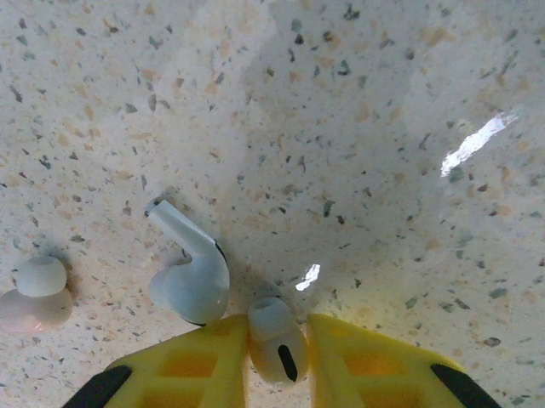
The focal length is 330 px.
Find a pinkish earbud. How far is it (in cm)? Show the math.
Pixel: (32, 295)
Endpoints: (36, 257), (36, 331)
Span in pixels = 331 - 257 = 74 px
Physical span: about 2.2 cm
Distance = focal length * physical span / span in pixels = 330 * 2.2 / 74 = 9.8 cm
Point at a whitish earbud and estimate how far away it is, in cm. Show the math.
Pixel: (274, 347)
Endpoints: (274, 296), (280, 383)
Span in pixels = sqrt((280 - 274)^2 + (383 - 296)^2) = 87 px
Physical span: about 2.2 cm
Distance = focal length * physical span / span in pixels = 330 * 2.2 / 87 = 8.3 cm
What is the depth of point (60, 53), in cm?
7.2
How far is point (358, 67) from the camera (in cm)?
6.3
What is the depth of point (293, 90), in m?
0.07
